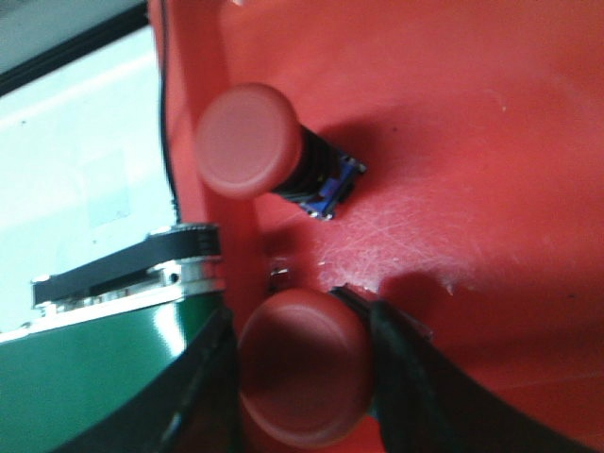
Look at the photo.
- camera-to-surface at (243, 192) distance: 5.9 inches.
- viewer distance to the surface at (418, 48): 8.3 inches.
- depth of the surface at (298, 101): 9.1 inches.
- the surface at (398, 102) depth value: 8.3 inches.
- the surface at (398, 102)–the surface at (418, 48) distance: 1.0 inches.
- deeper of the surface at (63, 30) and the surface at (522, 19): The surface at (63, 30).
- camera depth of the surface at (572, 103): 7.3 inches.
